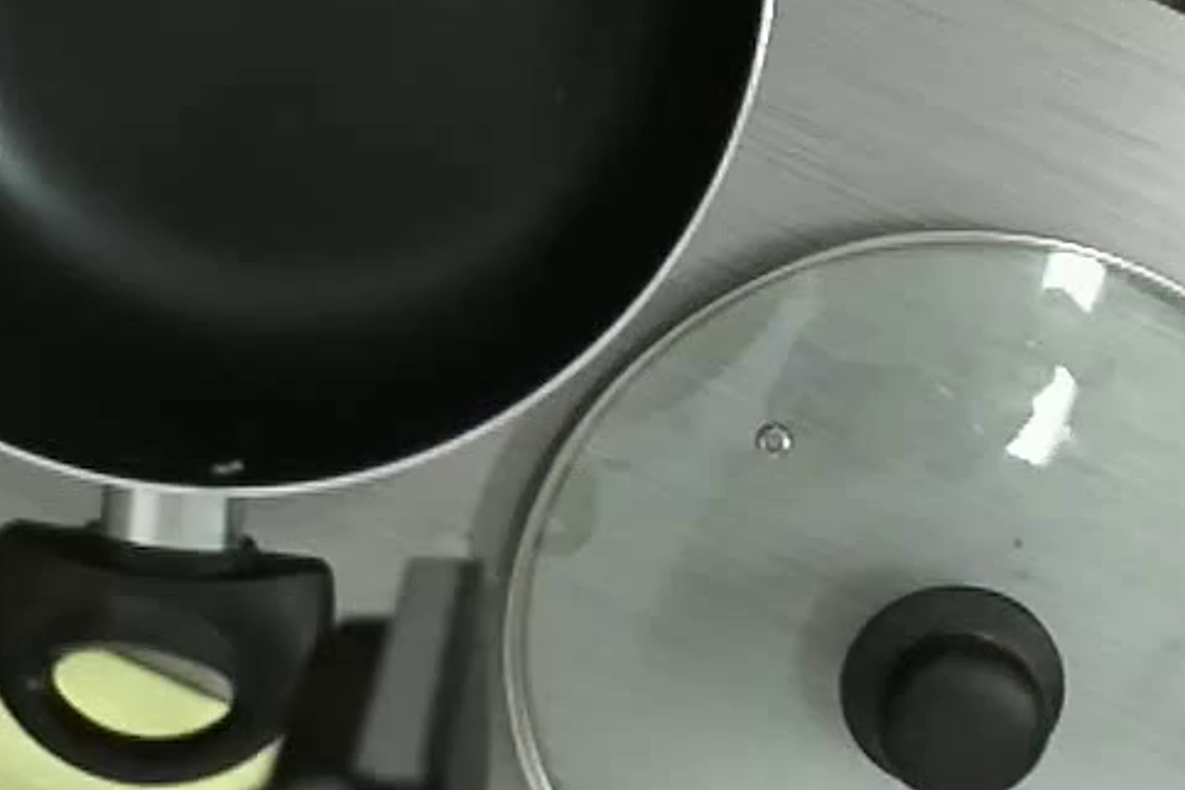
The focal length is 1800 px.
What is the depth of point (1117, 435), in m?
0.500
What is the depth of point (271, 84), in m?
0.452
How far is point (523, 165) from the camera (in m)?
0.448
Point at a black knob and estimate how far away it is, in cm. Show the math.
Location: (953, 680)
Opposite edges: (856, 641), (1049, 737)
Size in pixels = sqrt((1049 - 856)^2 + (737 - 641)^2) = 216 px
True size: about 5.7 cm
Distance = focal length * true size / size in pixels = 1800 * 5.7 / 216 = 47.5 cm
